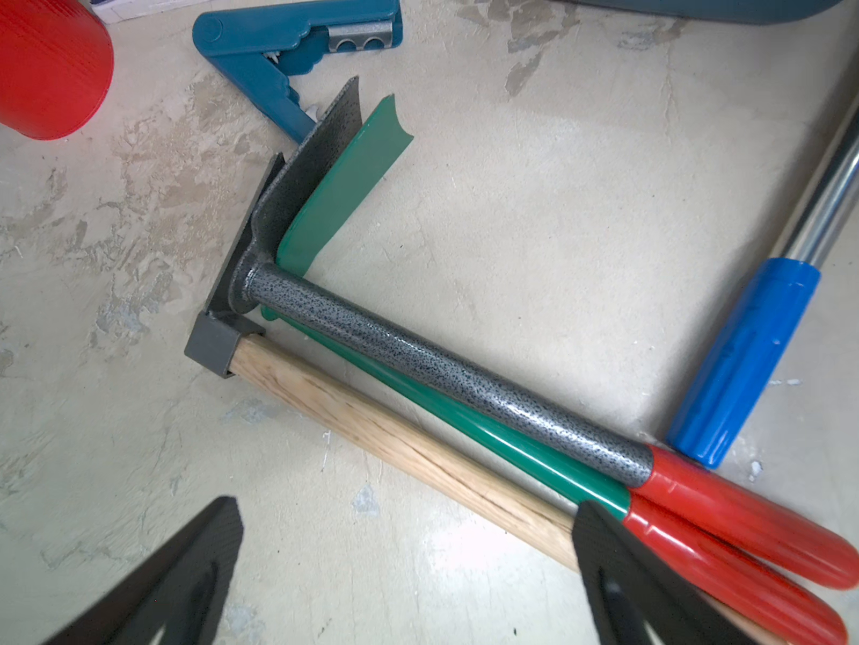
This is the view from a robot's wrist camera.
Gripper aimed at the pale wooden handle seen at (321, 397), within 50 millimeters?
No
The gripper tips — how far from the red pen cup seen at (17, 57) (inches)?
13.5 inches away.
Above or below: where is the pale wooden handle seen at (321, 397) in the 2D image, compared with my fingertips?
The pale wooden handle seen at (321, 397) appears above the fingertips in the 2D image.
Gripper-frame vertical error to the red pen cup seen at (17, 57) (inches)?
The up/down offset of the red pen cup seen at (17, 57) from the tool axis, in the gripper's own frame, is 4.8 inches up.
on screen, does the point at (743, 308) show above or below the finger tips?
The point at (743, 308) appears above the finger tips in the frame.
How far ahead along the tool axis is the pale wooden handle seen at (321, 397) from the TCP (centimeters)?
Something like 10.4 centimeters.
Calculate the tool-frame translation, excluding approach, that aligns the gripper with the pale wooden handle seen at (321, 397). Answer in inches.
Move 2.1 inches to the left and 1.8 inches down.
